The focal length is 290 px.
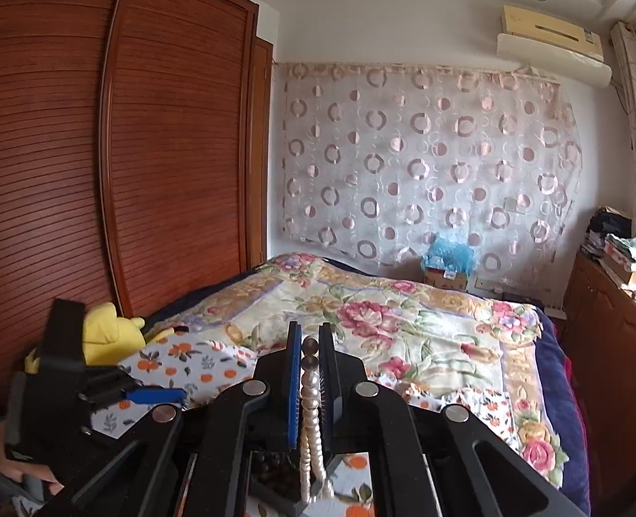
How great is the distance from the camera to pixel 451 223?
1864 mm

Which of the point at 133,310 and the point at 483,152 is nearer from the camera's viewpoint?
the point at 133,310

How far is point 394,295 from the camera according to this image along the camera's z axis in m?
1.305

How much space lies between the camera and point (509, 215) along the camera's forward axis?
1.623m

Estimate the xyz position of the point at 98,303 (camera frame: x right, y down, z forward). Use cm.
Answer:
(-76.3, 15.5, 78.8)

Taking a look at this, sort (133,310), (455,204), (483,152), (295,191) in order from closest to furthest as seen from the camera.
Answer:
(133,310) → (483,152) → (455,204) → (295,191)

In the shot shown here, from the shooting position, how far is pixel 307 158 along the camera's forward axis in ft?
7.087

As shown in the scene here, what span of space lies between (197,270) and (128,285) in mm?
356

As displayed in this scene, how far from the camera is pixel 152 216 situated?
3.023 ft

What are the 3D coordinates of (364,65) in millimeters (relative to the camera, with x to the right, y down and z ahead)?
(347, -1398, 1743)

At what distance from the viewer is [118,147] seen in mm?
719

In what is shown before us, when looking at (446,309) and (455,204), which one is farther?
(455,204)

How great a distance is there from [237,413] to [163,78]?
1.128 meters

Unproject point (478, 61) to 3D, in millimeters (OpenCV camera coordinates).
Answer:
(1099, -1333, 1400)

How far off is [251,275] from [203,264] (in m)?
0.253

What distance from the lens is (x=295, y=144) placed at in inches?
85.24

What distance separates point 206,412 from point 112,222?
0.958 meters

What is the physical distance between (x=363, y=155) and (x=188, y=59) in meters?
1.392

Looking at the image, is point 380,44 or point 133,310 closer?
point 133,310

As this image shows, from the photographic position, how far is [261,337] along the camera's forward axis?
0.965 meters

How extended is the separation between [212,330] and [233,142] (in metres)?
0.837

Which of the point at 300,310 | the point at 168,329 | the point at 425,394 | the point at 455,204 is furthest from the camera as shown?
the point at 455,204

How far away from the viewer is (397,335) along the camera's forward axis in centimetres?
102.2
